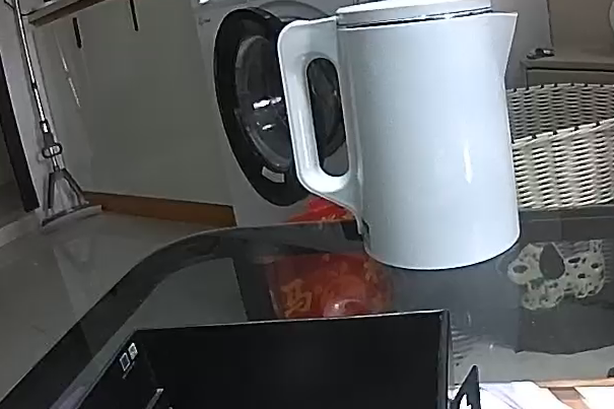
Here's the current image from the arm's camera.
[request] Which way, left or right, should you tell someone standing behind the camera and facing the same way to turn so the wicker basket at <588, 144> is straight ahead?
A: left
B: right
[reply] B
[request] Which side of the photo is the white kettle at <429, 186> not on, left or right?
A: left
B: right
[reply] A
